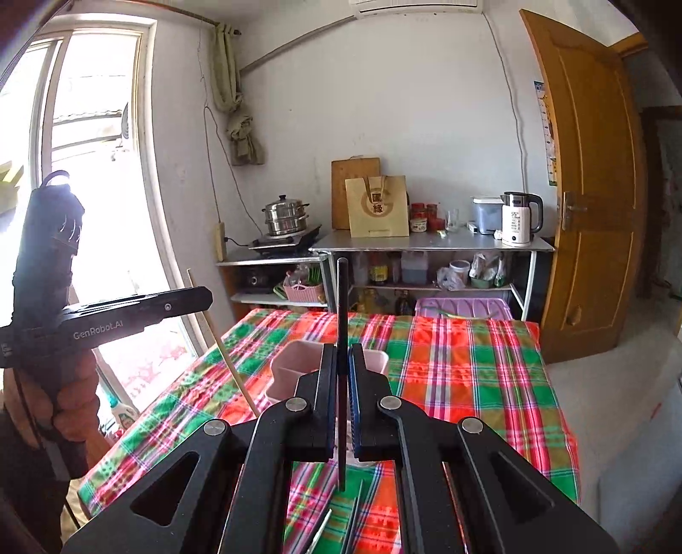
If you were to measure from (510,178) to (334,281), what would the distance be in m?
1.204

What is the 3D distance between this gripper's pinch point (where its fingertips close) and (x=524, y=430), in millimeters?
366

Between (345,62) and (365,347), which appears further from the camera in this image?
(345,62)

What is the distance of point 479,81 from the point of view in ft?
3.312

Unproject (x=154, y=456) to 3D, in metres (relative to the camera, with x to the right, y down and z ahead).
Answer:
(-0.327, 0.301, 0.302)

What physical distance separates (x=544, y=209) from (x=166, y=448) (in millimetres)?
1951

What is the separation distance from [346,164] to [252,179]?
0.705m

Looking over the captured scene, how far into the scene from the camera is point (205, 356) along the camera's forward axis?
1.892ft

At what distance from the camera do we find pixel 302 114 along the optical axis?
1.438 meters

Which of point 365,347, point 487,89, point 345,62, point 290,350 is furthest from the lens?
point 345,62

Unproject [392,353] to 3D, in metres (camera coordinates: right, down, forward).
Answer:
(0.110, 0.138, 0.522)

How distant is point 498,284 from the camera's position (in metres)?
1.331

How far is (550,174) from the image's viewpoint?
42.94 inches

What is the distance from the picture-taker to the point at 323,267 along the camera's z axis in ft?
4.309

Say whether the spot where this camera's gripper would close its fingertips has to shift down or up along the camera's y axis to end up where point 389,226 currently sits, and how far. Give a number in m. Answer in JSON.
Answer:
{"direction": "up", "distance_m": 0.346}

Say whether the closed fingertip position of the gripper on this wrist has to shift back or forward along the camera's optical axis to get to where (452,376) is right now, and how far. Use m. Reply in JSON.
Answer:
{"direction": "forward", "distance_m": 0.305}

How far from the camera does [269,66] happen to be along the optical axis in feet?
4.288

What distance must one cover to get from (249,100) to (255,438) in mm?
2048

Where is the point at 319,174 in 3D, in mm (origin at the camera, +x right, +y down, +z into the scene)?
(-122, -722, 1582)

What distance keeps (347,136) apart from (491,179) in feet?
2.979

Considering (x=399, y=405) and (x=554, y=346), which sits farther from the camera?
(x=554, y=346)

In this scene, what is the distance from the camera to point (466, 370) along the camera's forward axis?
1.435ft

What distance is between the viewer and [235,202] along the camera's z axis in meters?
1.595

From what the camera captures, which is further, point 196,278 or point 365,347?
point 196,278

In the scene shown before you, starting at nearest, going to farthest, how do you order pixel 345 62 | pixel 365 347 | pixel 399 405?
pixel 399 405 < pixel 365 347 < pixel 345 62

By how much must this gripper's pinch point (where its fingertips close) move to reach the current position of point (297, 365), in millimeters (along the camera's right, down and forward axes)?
(-62, 80, 242)

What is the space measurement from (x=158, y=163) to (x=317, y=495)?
151.4cm
